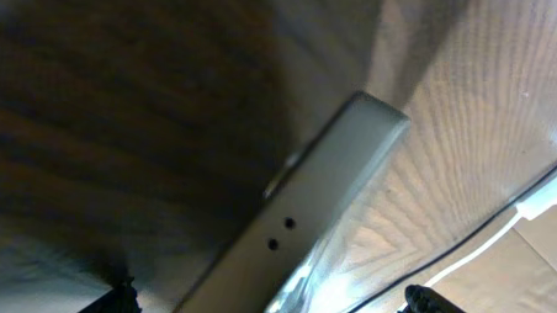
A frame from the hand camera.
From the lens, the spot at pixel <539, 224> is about 90.0 centimeters away.
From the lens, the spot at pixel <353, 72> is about 7.6 centimeters away.
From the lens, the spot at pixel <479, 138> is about 17.1 centimeters away.
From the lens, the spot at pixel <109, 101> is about 5.0 centimeters away.
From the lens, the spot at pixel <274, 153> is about 8.3 centimeters away.
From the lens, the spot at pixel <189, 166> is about 7.0 centimeters away.
